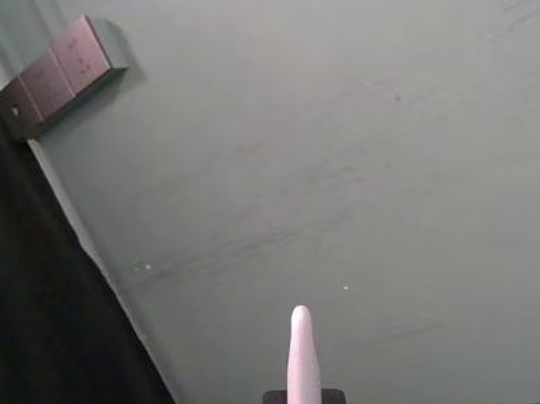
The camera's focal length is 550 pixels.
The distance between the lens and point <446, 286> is 728 millimetres.
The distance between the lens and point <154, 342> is 989 millimetres.
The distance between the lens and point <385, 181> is 725 millimetres.
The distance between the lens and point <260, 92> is 769 millimetres.
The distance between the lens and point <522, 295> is 688 millimetres.
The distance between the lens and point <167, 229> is 905 millimetres.
